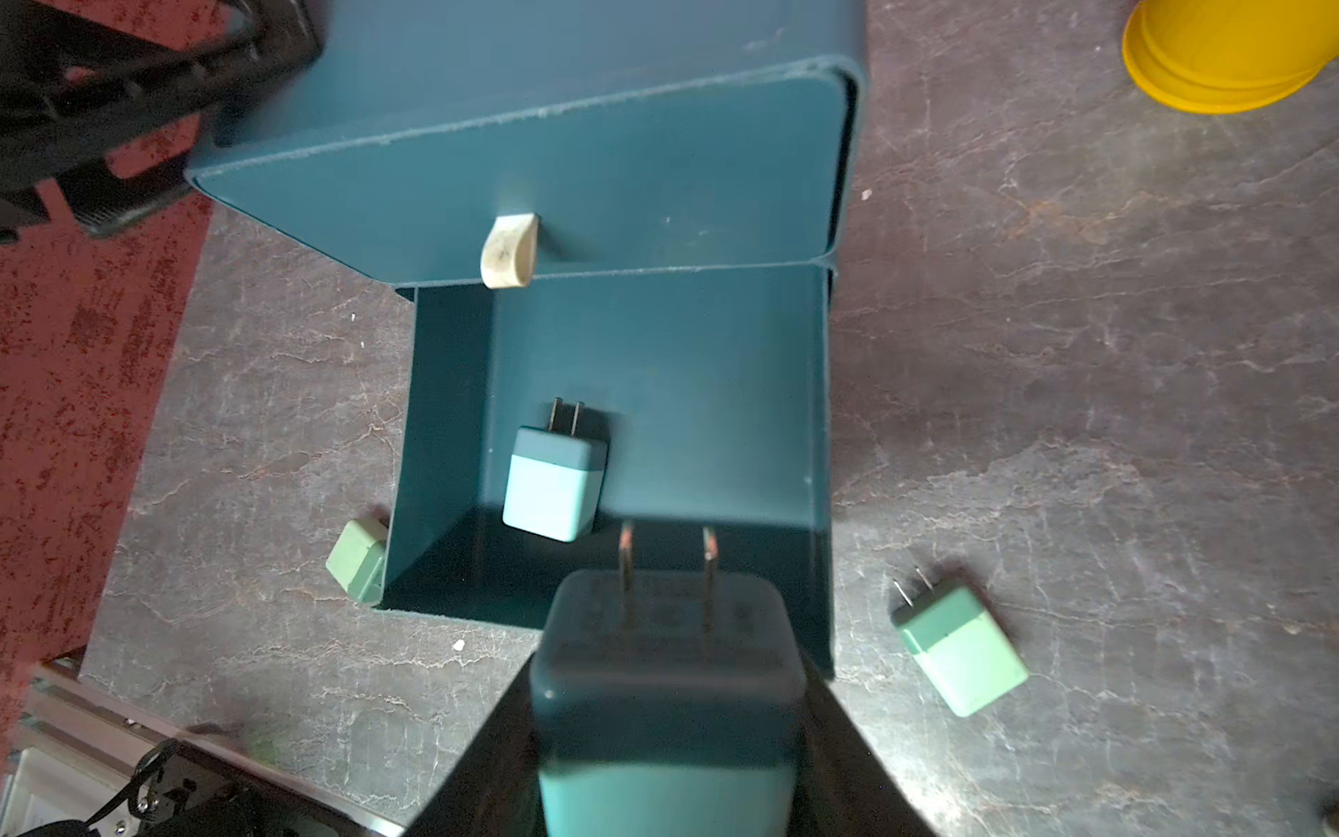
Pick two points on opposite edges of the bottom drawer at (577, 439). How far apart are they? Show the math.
True span ≈ 19.4 cm
Opposite edges: (406, 420), (827, 468)
Apparent span = √((827 − 406)² + (468 − 420)²) = 424 px
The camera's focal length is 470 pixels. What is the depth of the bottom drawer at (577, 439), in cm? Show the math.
Distance = focal length × true span / apparent span = 470 × 19.4 / 424 = 21.5 cm
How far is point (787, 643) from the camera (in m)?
0.067
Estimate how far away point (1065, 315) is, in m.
0.263
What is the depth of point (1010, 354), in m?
0.267
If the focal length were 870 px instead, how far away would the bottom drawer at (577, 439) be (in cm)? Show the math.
Distance = focal length × true span / apparent span = 870 × 19.4 / 424 = 39.8 cm
